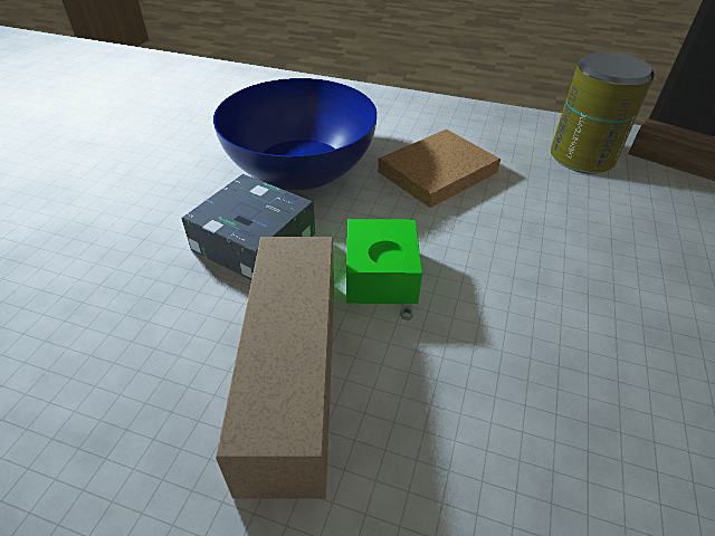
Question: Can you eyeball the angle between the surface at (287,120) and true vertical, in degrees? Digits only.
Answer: 38

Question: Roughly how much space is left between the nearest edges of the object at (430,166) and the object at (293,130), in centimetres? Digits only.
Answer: 1.7

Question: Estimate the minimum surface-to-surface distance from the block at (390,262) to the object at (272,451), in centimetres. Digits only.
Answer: 1.1

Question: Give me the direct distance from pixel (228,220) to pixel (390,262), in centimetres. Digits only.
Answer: 14.6

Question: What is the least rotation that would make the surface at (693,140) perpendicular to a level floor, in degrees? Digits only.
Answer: 89

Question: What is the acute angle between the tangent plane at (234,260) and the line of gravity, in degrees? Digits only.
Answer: 0

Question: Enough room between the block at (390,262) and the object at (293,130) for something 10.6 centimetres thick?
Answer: no

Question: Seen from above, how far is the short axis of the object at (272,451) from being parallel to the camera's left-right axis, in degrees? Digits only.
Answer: 1

